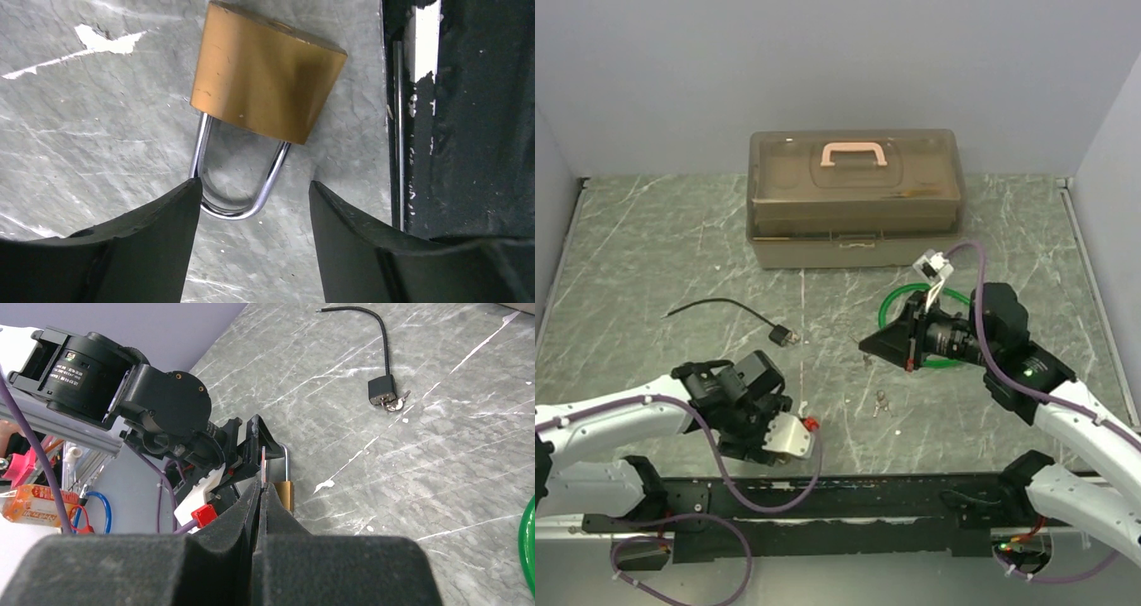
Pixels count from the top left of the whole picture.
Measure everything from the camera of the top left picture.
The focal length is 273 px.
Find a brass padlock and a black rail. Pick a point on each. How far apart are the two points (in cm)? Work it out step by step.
Brass padlock: pixel (266, 82), depth ≈ 10.8 cm
Black rail: pixel (466, 126), depth ≈ 12.5 cm
Gap in the image plane ≈ 9.5 cm
Depth gap = 12.5 - 10.8 = 1.7 cm
Total distance = √(gap in the image plane² + depth gap²) = √(9.5² + 1.7²) = 9.7 cm
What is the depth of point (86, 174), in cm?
17.6
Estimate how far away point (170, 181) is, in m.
0.17
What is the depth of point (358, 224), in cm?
8.5
